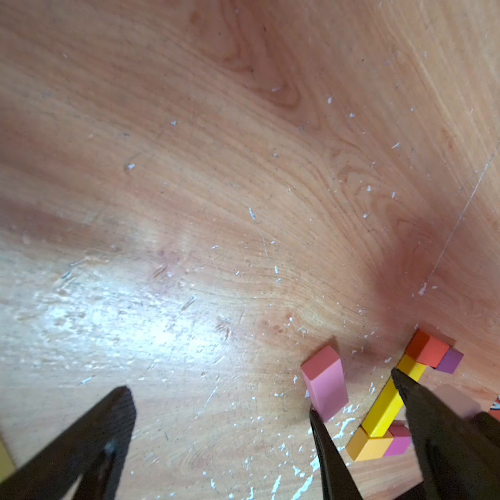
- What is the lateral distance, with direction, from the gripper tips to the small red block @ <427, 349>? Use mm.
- Right 164 mm
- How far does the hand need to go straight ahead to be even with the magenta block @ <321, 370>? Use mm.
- 85 mm
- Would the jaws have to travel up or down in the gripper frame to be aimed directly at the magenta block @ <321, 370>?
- Down
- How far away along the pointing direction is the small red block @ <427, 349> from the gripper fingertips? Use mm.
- 150 mm
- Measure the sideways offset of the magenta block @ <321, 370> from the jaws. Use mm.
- Right 40 mm
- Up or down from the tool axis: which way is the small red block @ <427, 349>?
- Down
